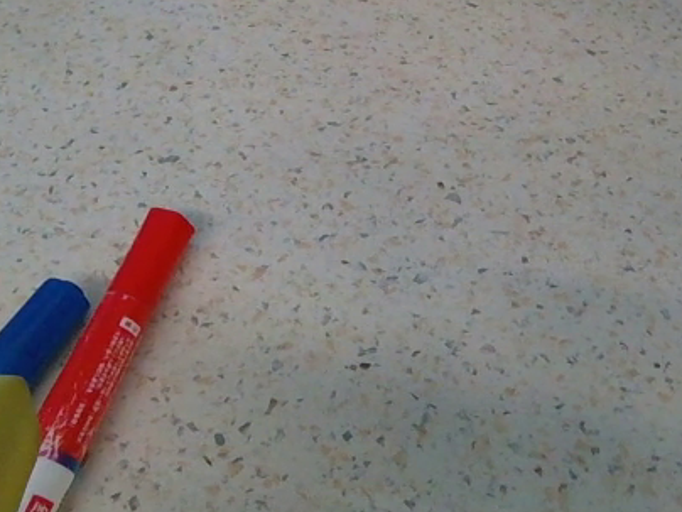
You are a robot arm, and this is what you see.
1. A bar sliding in from the right side of the image would reach which one last, the red cap @ (156, 250) or the blue cap @ (48, 321)?
the blue cap
2. To increase the gap between the red cap @ (156, 250) and the blue cap @ (48, 321) by moving only the red cap @ (156, 250), do I sweep it left or right in the image?
right
